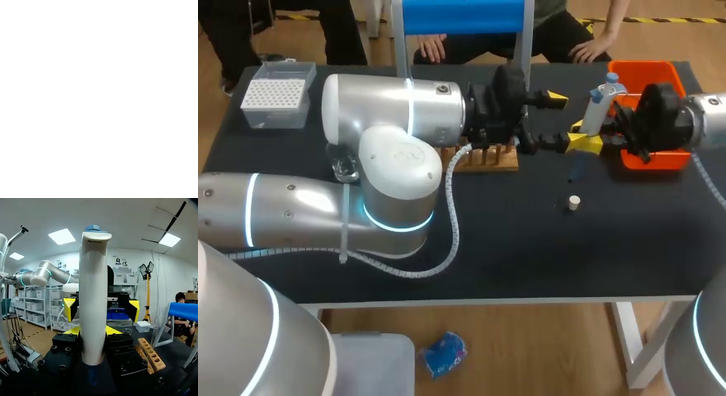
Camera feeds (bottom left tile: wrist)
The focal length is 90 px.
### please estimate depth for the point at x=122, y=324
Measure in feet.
Approx. 7.4 feet.

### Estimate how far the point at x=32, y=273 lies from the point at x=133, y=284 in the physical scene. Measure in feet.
Approx. 6.4 feet.

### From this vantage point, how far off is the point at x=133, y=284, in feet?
Approx. 6.3 feet.

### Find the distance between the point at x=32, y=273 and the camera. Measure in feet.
Approx. 1.5 feet.

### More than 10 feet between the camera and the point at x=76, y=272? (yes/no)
No.

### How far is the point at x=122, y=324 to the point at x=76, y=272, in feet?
Approx. 6.1 feet.

